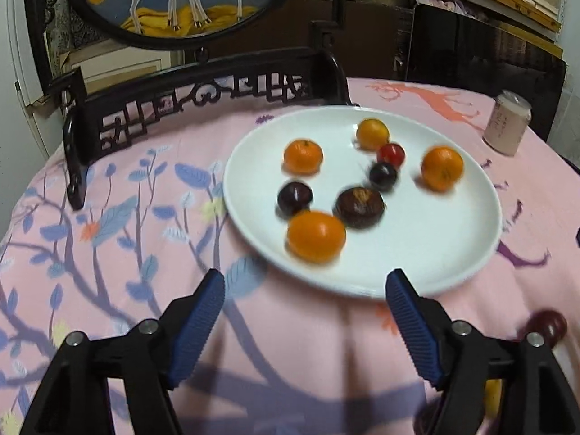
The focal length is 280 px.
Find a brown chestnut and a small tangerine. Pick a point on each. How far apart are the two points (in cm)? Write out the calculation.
Brown chestnut: at (360, 206), depth ≈ 21.3 cm
Small tangerine: at (302, 156), depth ≈ 25.7 cm
Gap across the image ≈ 6.4 cm
Depth gap = 25.7 - 21.3 = 4.4 cm
Distance = √(gap across the image² + depth gap²) = √(6.4² + 4.4²) = 7.8 cm
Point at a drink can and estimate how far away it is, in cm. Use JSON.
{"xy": [507, 120], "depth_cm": 32.0}
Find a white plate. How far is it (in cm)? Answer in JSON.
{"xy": [462, 269], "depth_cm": 16.8}
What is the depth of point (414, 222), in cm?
23.2
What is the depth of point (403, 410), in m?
0.123
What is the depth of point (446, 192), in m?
0.262
